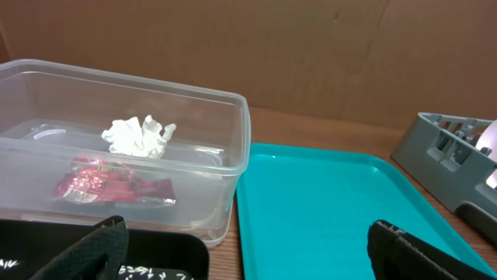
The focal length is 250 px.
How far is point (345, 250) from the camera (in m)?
0.30
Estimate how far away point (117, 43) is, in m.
0.54
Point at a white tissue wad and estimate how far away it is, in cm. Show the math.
Location: (137, 141)
Edge pixels: (104, 130), (169, 139)
Span in the image = sqrt((169 - 104)**2 + (139 - 130)**2) = 66 px
True span ~ 9.0 cm
Depth = focal length * true span / span in the image = 250 * 9.0 / 66 = 34.1 cm
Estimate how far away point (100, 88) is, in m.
0.36
